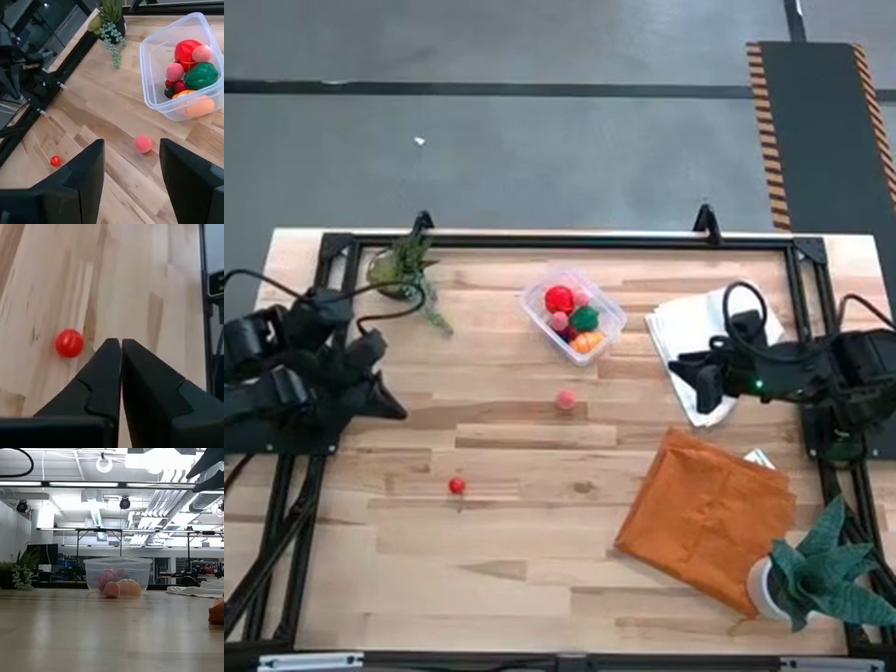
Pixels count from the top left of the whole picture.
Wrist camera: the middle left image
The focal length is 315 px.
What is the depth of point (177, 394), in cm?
6.7
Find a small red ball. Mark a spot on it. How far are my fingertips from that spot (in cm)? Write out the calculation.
Where the fingertips would meet: at (126, 355), depth: about 11.0 cm
Small red ball: at (69, 343), depth: about 27.0 cm
Ahead = object depth - fingertip depth = 27.0 - 11.0 = 16.0 cm
Right of the fingertips: about -3.4 cm
Down from the fingertips: about 1.8 cm
Total distance = sqrt(ahead^2 + right^2 + down^2) = sqrt(16.0^2 + (-3.4)^2 + 1.8^2) = 16.5 cm
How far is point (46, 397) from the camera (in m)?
0.254
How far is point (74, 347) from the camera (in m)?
0.271
